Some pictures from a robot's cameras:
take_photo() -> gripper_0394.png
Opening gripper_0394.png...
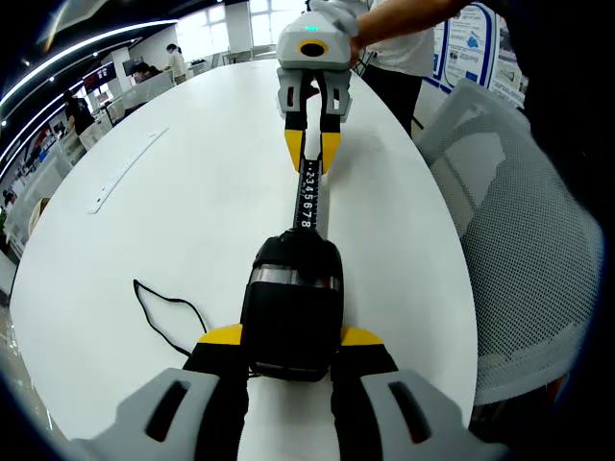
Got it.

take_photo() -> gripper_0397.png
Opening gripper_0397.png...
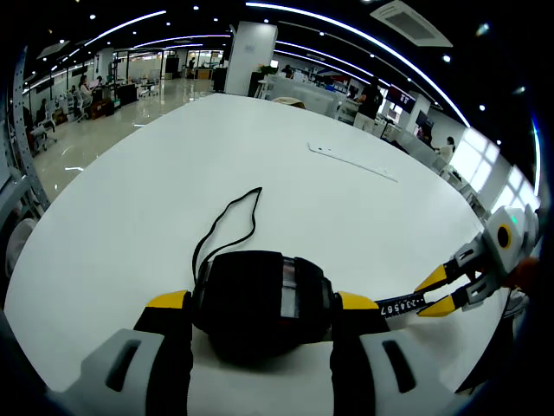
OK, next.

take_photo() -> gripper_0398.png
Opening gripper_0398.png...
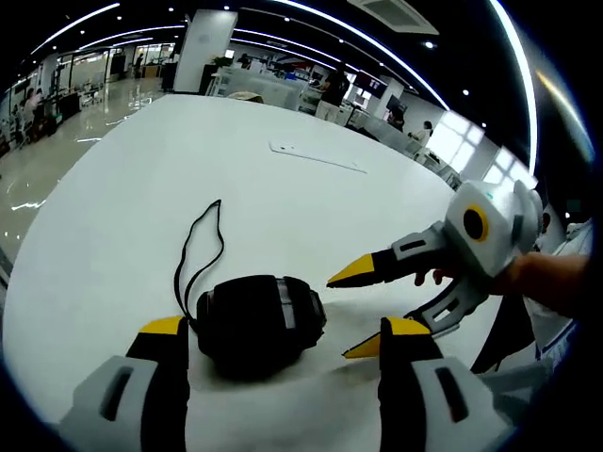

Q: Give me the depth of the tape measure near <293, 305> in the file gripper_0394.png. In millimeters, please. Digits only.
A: 88
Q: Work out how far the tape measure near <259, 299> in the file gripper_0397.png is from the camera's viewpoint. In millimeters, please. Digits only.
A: 77
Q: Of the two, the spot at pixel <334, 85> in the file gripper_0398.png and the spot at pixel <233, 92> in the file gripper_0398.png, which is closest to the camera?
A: spot at pixel <233, 92> in the file gripper_0398.png
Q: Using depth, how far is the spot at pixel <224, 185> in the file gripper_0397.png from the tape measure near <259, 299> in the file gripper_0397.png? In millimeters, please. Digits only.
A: 204
